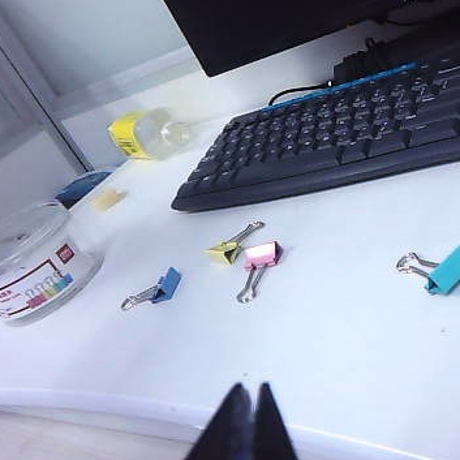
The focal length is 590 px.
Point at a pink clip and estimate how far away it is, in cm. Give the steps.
Pixel: (265, 254)
Endpoints: (245, 257), (281, 252)
Apparent span = √((281 − 245)² + (257 − 252)²) = 36 px
True span ≈ 2.7 cm
Depth = focal length × true span / apparent span = 590 × 2.7 / 36 = 44.2 cm
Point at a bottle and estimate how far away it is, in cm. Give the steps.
Pixel: (142, 133)
Endpoints: (149, 111), (149, 158)
Apparent span = 158 − 111 = 47 px
True span ≈ 5.8 cm
Depth = focal length × true span / apparent span = 590 × 5.8 / 47 = 72.8 cm
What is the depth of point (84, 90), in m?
0.872
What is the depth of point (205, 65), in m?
0.635
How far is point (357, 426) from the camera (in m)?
0.256
